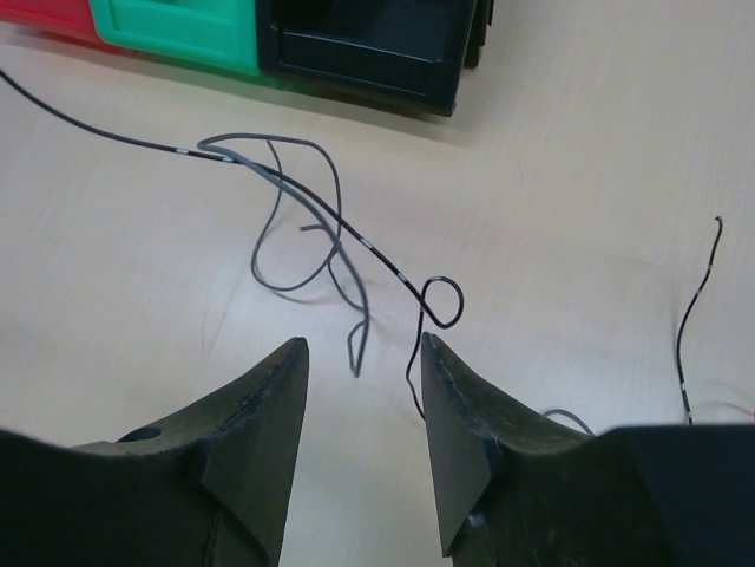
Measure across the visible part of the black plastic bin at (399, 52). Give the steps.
Real size ≈ 12.8 cm
Edge pixels: (260, 57), (478, 57)
Size in pixels = 478 - 260 = 218 px
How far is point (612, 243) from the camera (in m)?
0.245
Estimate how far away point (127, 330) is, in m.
0.272
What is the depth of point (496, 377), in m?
0.234
